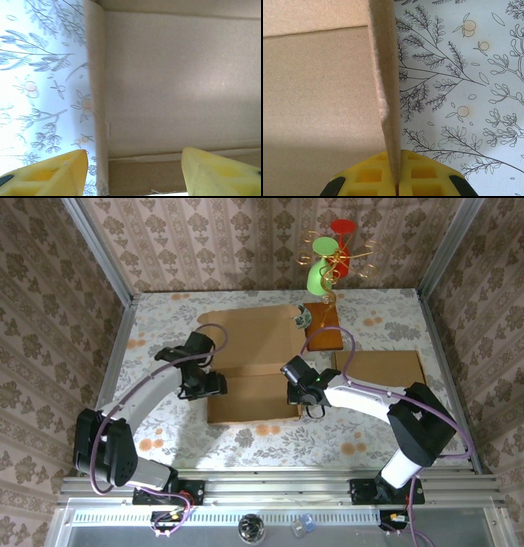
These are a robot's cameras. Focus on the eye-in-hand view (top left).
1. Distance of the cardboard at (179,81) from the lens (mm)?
182 millimetres.
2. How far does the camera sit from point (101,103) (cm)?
17.1 centimetres.
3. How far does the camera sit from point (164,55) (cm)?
17.1 centimetres.
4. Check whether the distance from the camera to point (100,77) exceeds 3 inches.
Yes.
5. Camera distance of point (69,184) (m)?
0.070 metres.
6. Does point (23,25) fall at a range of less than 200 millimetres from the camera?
Yes.
